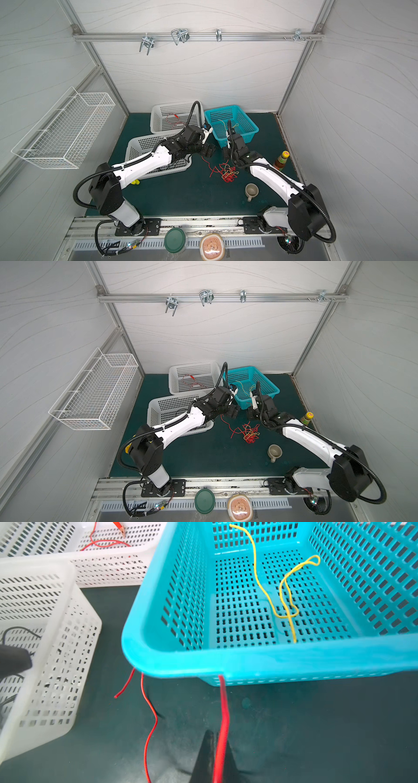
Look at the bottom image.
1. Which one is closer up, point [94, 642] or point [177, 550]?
Closer: point [177, 550]
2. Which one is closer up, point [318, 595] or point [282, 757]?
Closer: point [282, 757]
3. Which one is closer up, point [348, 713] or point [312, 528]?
Closer: point [348, 713]
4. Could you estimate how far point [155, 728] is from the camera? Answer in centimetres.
That's 24.2cm.
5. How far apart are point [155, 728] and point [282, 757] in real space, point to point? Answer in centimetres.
They're about 18.1cm apart.
